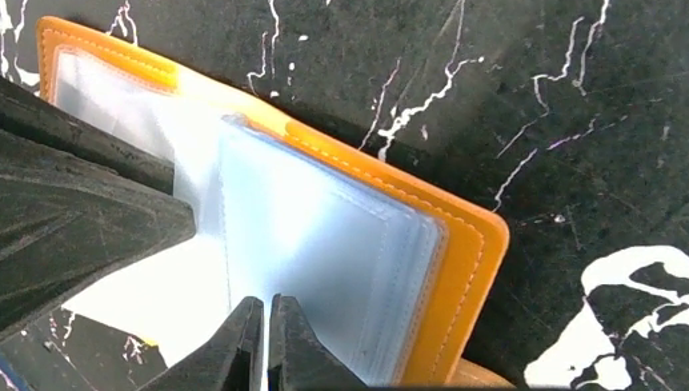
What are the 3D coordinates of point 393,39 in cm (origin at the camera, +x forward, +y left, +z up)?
(12.7, -1.0, 3.3)

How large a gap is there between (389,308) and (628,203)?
55 millimetres

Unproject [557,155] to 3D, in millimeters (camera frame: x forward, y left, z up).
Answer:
(117, -41, 8)

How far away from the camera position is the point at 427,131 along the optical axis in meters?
0.130

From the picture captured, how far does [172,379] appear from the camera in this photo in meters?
0.085

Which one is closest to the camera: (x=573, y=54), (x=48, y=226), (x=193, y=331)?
(x=573, y=54)

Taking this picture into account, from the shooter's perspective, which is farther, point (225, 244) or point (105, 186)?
point (225, 244)

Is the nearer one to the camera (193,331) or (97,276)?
(97,276)

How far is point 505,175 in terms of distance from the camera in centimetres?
12.4

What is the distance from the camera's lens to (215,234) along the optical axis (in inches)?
6.52

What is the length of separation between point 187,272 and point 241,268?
0.027 metres

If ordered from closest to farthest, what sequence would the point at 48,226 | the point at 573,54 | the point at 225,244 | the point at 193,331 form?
the point at 573,54
the point at 48,226
the point at 225,244
the point at 193,331

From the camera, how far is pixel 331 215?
139 mm

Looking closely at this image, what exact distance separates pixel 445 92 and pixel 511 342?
0.059 m

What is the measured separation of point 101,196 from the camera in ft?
0.451

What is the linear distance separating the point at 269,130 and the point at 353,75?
28mm

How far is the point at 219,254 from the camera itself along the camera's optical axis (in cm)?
16.7

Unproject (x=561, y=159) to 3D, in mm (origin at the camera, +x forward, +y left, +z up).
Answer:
(117, -42, 7)

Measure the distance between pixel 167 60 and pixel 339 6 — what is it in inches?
2.29

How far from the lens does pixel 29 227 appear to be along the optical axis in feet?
0.428

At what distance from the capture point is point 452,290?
130 mm

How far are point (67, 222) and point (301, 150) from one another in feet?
0.199

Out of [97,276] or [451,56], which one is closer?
[451,56]
